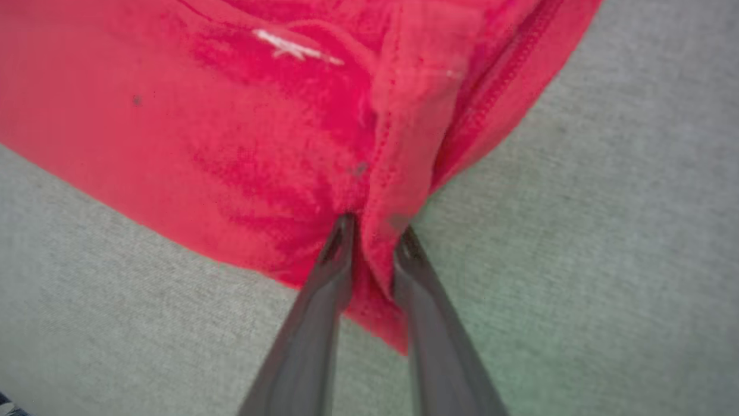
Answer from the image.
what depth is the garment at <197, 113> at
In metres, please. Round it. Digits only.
0.10
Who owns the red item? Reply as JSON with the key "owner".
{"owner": "can't tell from the photo"}
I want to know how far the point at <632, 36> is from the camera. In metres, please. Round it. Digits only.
0.09
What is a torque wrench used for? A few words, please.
Tightening bolts to a set torque.
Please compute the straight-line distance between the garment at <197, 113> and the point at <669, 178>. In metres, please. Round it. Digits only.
0.16
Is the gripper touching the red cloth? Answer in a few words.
Yes, it's pinching it.
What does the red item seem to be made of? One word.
Fabric
